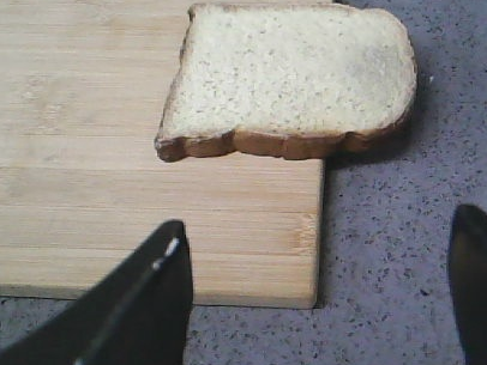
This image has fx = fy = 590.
Does the right half of the photo contain less or more of the wooden cutting board near (x=56, y=56) than the left half? Less.
For the shortest reach from an image edge to the wooden cutting board near (x=56, y=56), should the arm enter from the right or left edge? Left.
